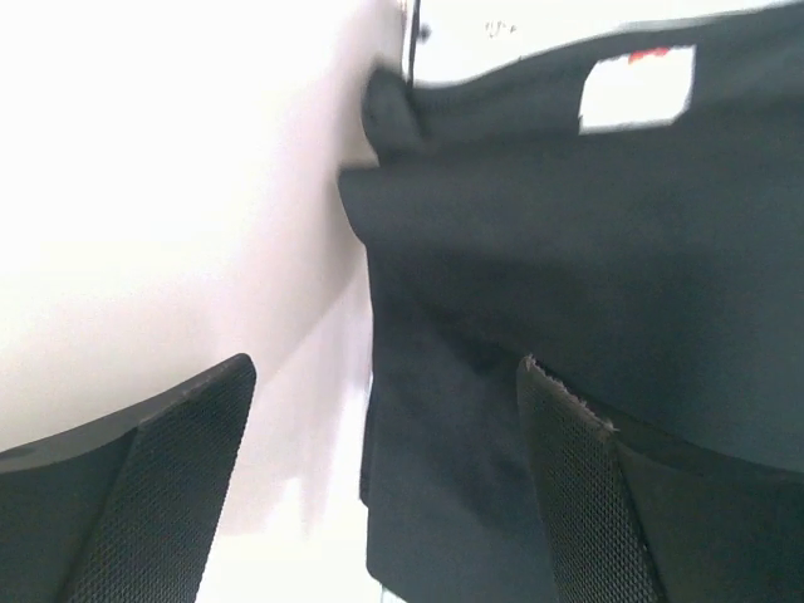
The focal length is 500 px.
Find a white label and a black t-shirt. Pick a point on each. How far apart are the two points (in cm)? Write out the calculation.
White label: at (638, 86), depth: about 16.5 cm
Black t-shirt: at (591, 250), depth: about 15.9 cm
Offset across the image: about 5.9 cm
Depth offset = 16.5 - 15.9 = 0.6 cm
Distance = sqrt(offset across the image^2 + depth offset^2) = sqrt(5.9^2 + 0.6^2) = 5.9 cm
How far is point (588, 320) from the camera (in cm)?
16.6
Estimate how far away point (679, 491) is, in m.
0.06
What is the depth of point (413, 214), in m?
0.18
